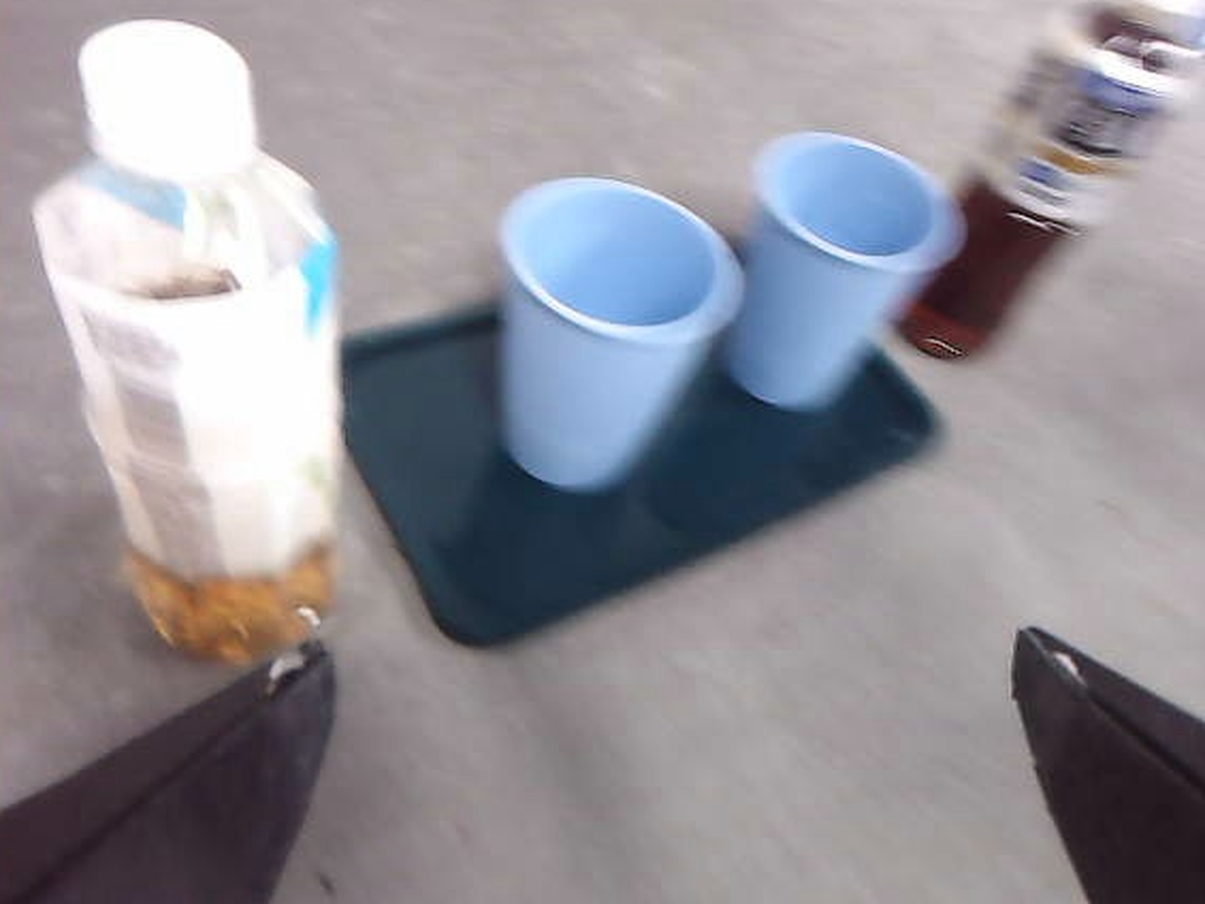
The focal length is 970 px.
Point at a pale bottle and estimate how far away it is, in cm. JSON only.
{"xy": [193, 342], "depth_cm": 23.0}
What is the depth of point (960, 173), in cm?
66.8
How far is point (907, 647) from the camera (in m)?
0.41
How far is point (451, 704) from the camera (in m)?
0.35
